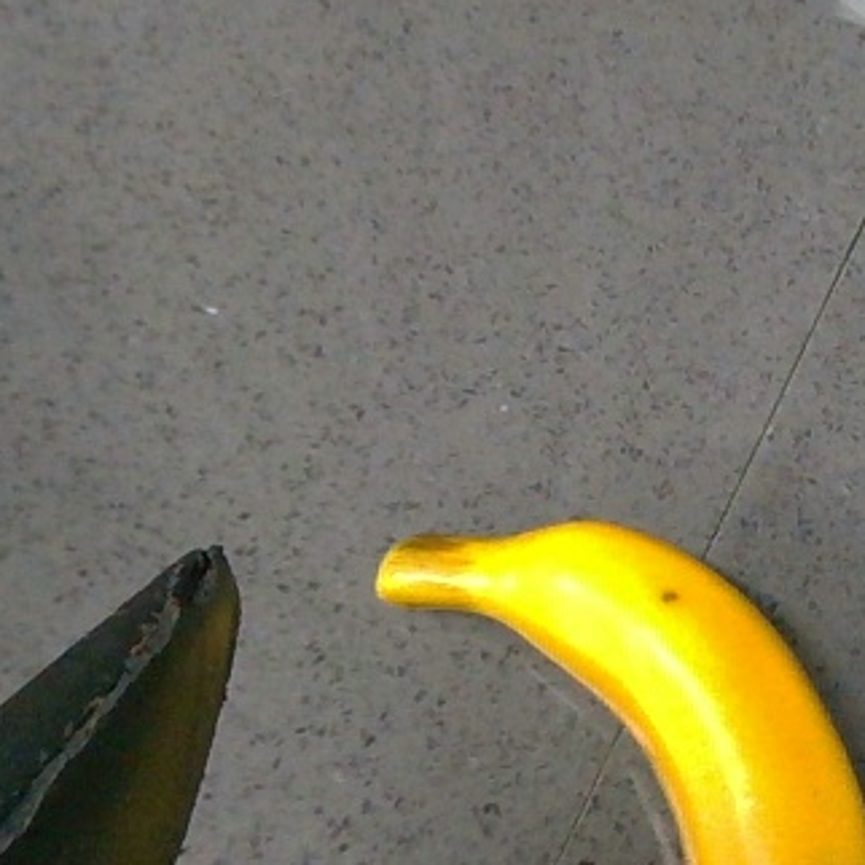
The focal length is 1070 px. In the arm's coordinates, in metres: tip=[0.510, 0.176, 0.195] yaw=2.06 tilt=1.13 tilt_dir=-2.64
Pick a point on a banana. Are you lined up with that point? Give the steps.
Banana: pixel (635, 613)
Spot straight below the gripper: (590, 853)
Offset right in the image ≈ 0.009 m
Offset up in the image ≈ 0.040 m
Image right, in the arm's axes = (cos(yaw), sin(yaw)) = (cos(2.06), sin(2.06)) = (-0.470, 0.883)
Image up, in the arm's axes = (-sin(yaw), cos(yaw)) = (-0.883, -0.470)
Move = offset right · image right + offset up · image up = 0.009 · (-0.470, 0.883) + 0.040 · (-0.883, -0.470) = (-0.040, -0.011) m
Goal = tip + move = (0.510, 0.176) + (-0.040, -0.011) = (0.470, 0.165) m
Distance to move = √((-0.040)² + (-0.011)²) = 0.041 m
Lined up (within 0.02 m)? 0.041 ≥ 0.02, so no
